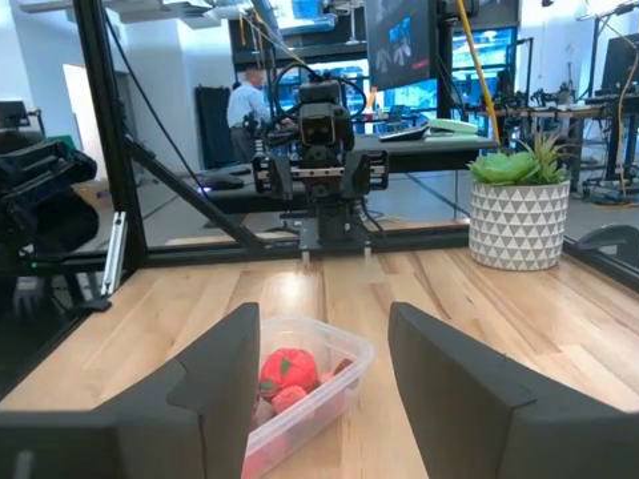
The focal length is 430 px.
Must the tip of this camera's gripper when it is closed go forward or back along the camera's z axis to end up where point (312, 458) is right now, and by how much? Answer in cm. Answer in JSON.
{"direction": "forward", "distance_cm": 21.5}

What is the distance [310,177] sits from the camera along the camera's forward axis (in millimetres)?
600

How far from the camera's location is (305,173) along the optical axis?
1.959 feet

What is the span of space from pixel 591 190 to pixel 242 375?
450.5 cm

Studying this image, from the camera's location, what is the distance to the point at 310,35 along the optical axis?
451.2cm

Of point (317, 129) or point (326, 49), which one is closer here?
point (317, 129)

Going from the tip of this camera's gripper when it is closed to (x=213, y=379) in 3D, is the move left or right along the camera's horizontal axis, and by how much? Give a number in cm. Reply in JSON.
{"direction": "left", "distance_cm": 1.9}

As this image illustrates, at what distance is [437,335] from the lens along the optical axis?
0.283 feet

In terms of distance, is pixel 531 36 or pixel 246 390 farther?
pixel 531 36

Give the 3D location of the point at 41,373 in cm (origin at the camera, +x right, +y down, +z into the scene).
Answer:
(-30.7, 14.8, 45.0)

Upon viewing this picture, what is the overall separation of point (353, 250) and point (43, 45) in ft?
15.440

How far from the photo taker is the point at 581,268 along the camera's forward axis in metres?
0.654

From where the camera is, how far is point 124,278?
719mm

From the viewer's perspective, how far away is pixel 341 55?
4569 millimetres

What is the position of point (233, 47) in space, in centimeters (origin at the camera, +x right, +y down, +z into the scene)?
(-91.4, -203.0, 448.6)

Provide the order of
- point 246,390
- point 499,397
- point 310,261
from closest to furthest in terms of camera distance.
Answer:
point 499,397 → point 246,390 → point 310,261

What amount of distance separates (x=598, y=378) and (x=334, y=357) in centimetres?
23.9

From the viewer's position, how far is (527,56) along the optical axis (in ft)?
14.931

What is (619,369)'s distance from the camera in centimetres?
41.7

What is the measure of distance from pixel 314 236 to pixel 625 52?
13.620ft

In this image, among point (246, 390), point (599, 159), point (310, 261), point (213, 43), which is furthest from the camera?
point (213, 43)

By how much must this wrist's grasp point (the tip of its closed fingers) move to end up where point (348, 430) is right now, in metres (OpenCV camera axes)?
(0.020, 0.137, 0.243)

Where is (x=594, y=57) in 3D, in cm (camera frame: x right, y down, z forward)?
(261.1, -173.4, 427.9)

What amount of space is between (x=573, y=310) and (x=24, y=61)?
4.787m

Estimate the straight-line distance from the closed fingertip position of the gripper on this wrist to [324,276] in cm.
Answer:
57.2

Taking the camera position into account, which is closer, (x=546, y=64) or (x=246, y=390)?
(x=246, y=390)

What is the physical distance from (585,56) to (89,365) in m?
5.260
